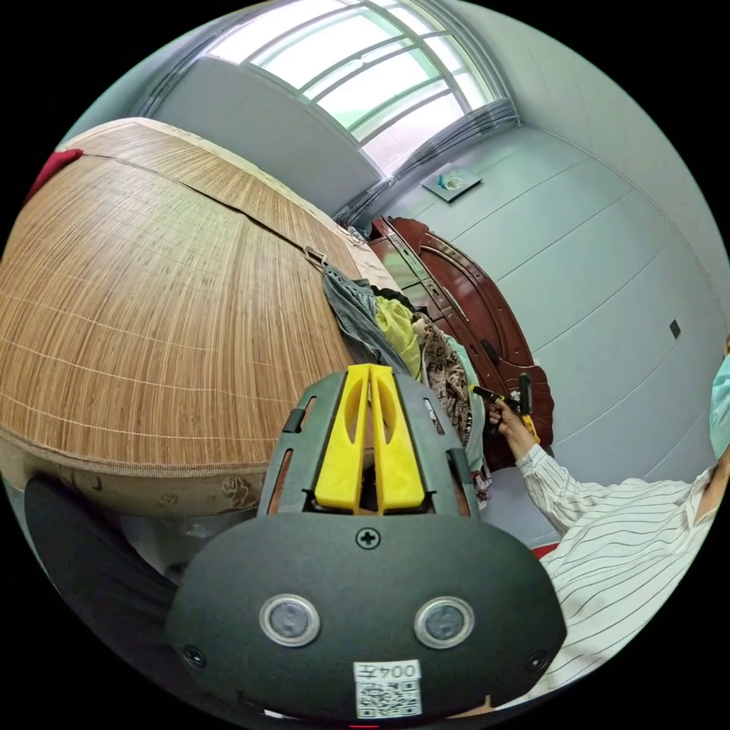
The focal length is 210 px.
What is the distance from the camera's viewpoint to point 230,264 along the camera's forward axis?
1.414 feet

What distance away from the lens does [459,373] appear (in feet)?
2.565

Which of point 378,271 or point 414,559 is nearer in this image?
point 414,559

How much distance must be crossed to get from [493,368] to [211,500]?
143.9cm

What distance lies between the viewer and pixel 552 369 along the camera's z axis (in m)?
1.138

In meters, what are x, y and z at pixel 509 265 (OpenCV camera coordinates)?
(1.149, -0.861, 1.382)

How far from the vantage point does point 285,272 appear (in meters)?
0.621

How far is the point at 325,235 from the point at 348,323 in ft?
2.931

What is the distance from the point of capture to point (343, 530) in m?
0.048

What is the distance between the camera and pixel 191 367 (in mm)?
259

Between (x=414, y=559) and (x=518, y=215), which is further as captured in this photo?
(x=518, y=215)

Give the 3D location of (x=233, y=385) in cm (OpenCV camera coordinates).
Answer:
(-21.7, 2.2, 30.8)

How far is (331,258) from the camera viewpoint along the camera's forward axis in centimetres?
101.3

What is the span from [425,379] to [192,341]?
0.680m

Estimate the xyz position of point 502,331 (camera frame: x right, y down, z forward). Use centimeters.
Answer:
(94.4, -27.9, 131.7)

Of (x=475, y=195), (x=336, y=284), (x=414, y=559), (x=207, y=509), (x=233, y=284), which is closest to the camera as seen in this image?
(x=414, y=559)

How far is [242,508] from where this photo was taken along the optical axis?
0.283m

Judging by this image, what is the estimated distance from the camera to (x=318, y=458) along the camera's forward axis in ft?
0.237

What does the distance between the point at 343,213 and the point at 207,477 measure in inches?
111.82

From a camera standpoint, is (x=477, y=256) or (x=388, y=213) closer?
(x=477, y=256)

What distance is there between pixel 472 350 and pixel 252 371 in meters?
1.287

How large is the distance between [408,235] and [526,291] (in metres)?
1.242

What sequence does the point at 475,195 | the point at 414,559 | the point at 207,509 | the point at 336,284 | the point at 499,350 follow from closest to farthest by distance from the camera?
the point at 414,559, the point at 207,509, the point at 336,284, the point at 499,350, the point at 475,195
